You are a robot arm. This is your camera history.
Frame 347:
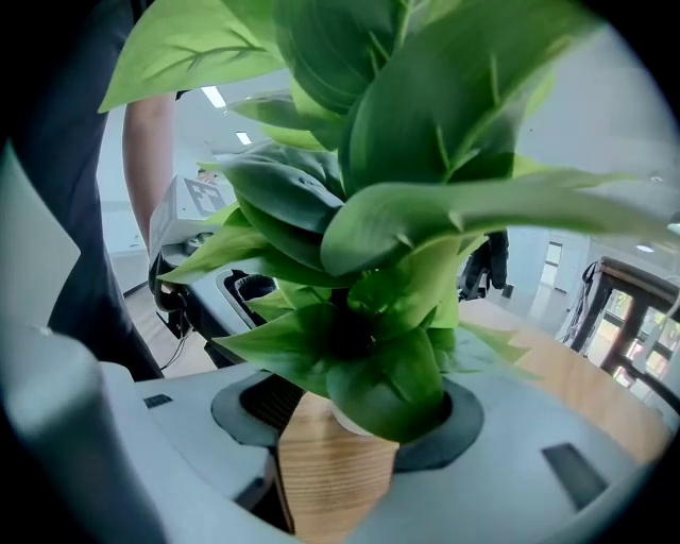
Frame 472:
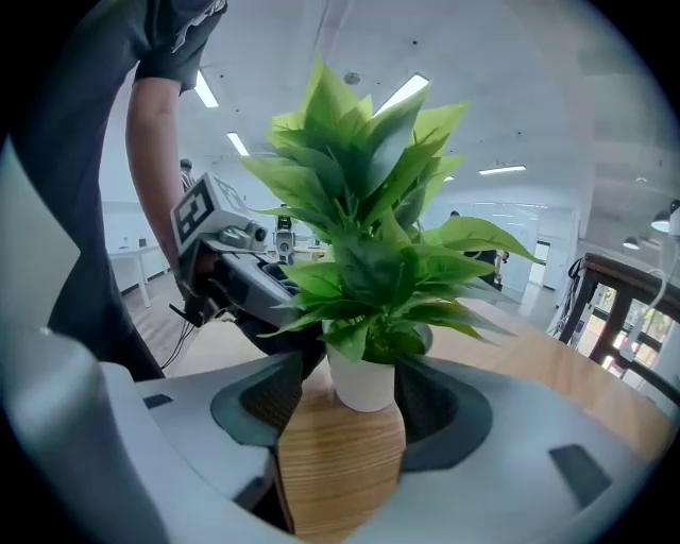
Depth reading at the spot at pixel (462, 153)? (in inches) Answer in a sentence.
The range from the camera to the spot at pixel (462, 153) is 120.2 inches.
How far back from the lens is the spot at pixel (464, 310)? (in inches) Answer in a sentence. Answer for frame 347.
Seen from the camera, the spot at pixel (464, 310) lies at a depth of 16.2 inches.
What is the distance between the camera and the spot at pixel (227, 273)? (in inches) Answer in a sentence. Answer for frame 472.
In camera coordinates, the spot at pixel (227, 273) has a depth of 5.2 inches.
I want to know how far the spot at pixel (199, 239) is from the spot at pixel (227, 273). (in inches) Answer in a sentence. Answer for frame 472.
The direct distance between the spot at pixel (199, 239) and the spot at pixel (227, 273) works out to 1.8 inches.
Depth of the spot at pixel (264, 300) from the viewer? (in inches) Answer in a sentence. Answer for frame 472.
The camera is separated from the spot at pixel (264, 300) by 5.3 inches.
